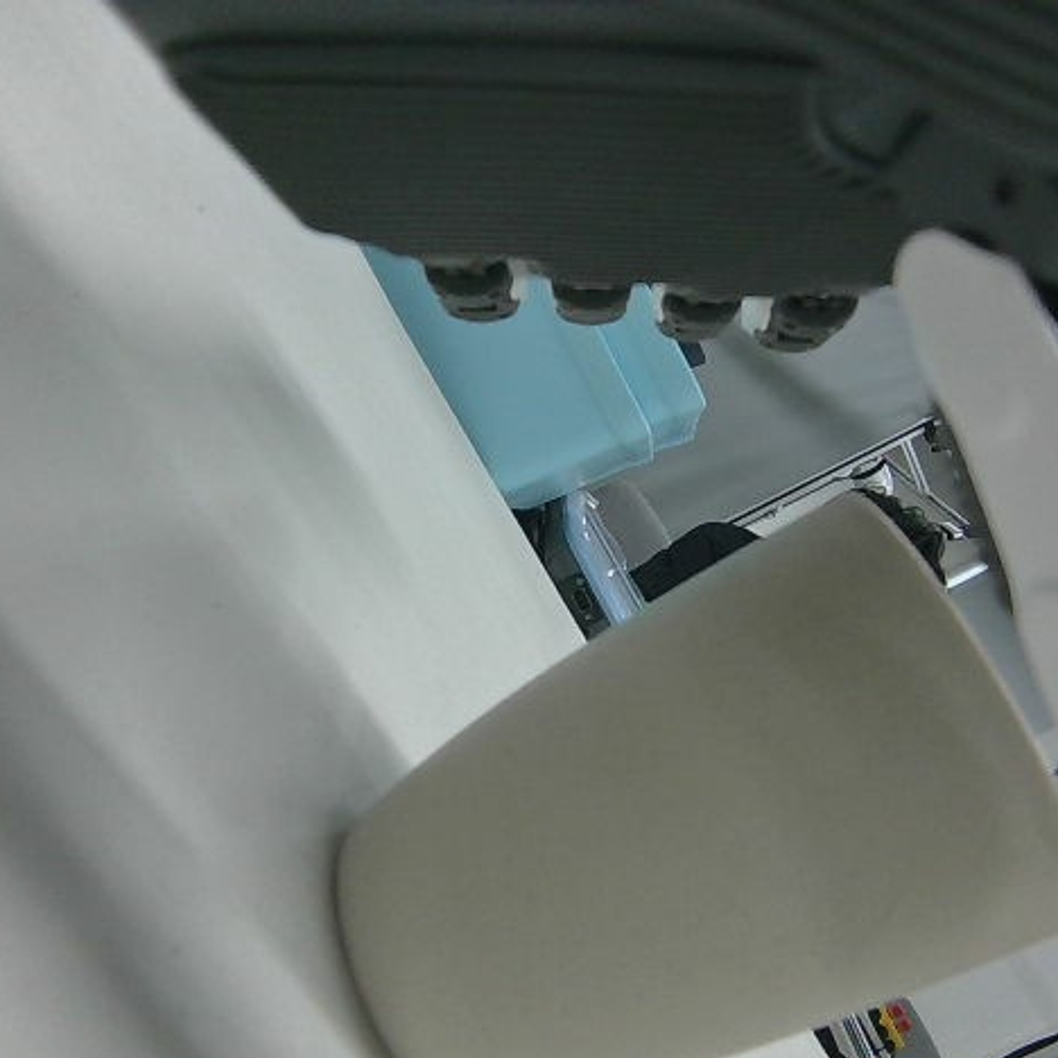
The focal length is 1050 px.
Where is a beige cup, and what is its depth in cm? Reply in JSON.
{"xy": [726, 839], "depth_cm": 12.8}
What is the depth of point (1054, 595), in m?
0.083
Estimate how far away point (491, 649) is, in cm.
33.2
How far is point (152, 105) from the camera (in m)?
0.266
